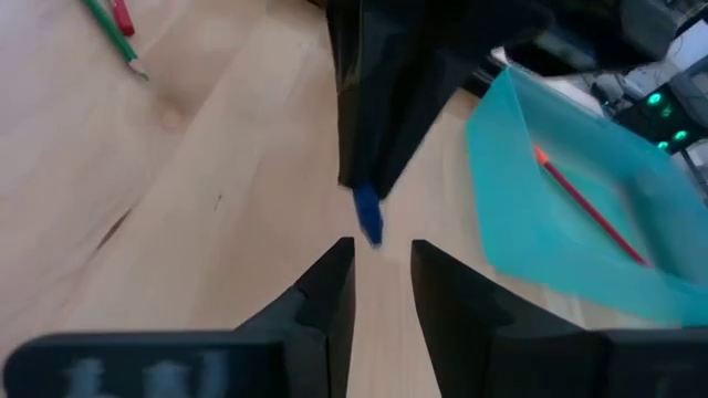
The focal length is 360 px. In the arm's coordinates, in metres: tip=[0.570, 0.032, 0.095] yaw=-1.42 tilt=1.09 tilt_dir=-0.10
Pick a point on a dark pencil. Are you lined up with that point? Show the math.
Dark pencil: at (116, 42)
Spot straight below the gripper: (288, 345)
Offset right in the picture ≈ -0.137 m
Offset up in the picture ≈ 0.161 m
Picture right, in the arm's axes = (cos(yaw), sin(yaw)) = (cos(-1.42), sin(-1.42)) = (0.150, -0.989)
Picture up, in the arm's axes = (-sin(yaw), cos(yaw)) = (0.989, 0.150)
Move = offset right × picture right + offset up × picture up = -0.137 × (0.150, -0.989) + 0.161 × (0.989, 0.150) = (0.139, 0.160) m
Goal = tip + move = (0.570, 0.032) + (0.139, 0.160) = (0.709, 0.192) m
Length of the move = √(0.139² + 0.160²) = 0.212 m
Lined up (within 0.02 m)? 0.212 ≥ 0.02, so no
